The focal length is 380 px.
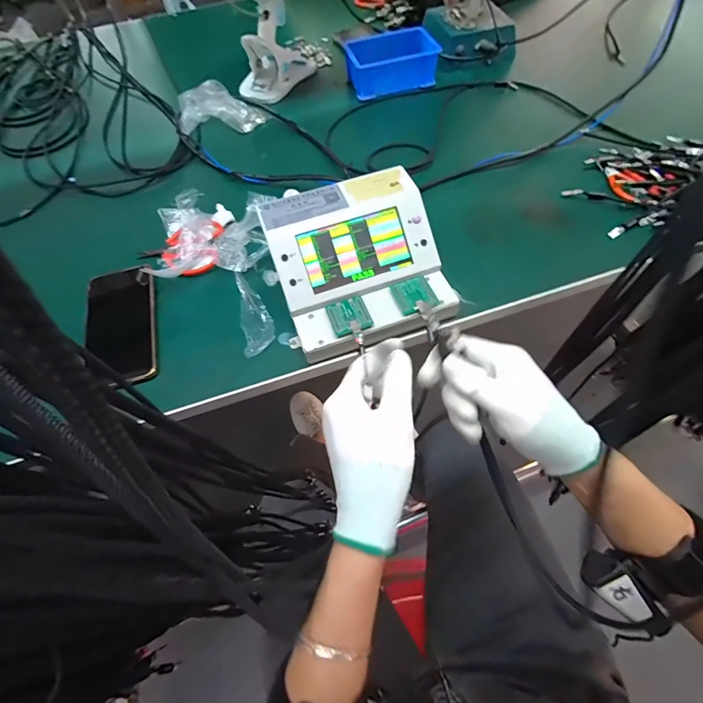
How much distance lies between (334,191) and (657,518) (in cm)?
40.7

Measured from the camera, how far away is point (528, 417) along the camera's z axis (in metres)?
0.30

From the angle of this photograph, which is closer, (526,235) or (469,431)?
(469,431)

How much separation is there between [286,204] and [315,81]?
44.8cm

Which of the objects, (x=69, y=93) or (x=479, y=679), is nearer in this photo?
(x=479, y=679)

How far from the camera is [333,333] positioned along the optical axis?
38.5 centimetres

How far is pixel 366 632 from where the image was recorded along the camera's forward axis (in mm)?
264

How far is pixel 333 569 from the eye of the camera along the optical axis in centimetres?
25.6

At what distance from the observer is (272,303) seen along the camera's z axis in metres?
0.43

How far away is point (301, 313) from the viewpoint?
15.80 inches

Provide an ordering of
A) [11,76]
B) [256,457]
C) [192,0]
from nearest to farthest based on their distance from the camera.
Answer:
[256,457] → [11,76] → [192,0]

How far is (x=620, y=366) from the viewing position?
636 mm

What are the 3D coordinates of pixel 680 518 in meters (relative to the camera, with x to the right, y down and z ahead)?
(0.252, 0.127, 0.294)

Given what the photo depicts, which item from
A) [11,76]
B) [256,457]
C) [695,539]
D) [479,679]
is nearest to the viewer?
[695,539]

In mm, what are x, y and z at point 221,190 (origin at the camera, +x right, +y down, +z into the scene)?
(-187, -232, 553)

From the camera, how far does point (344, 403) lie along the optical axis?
0.934 ft

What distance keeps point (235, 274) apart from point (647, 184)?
52.7cm

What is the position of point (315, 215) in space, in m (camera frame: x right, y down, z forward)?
(-0.037, -0.139, 0.393)

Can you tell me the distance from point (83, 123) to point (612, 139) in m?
0.83

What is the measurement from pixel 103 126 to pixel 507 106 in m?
0.69

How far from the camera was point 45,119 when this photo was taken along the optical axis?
64.9cm

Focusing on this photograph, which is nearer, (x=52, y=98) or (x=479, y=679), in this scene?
(x=479, y=679)

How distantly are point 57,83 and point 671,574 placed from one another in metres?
1.10
